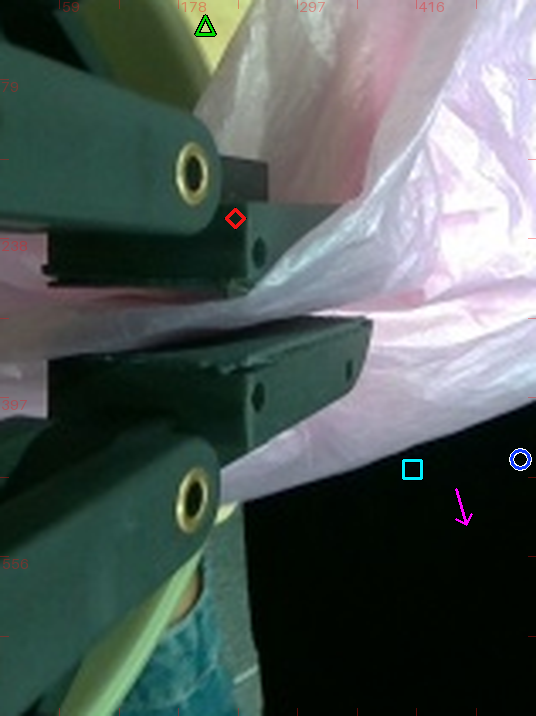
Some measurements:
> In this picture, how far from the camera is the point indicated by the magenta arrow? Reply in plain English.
Roughly 111.1 cm.
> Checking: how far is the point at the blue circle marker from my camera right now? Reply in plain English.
The camera is 106.1 cm from the point at the blue circle marker.
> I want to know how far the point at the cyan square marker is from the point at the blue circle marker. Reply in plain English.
The distance is about 17.4 cm.
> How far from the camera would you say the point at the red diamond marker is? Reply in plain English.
That's 8.6 cm.
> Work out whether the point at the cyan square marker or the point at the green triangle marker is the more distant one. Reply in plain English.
The point at the cyan square marker lies farther out.
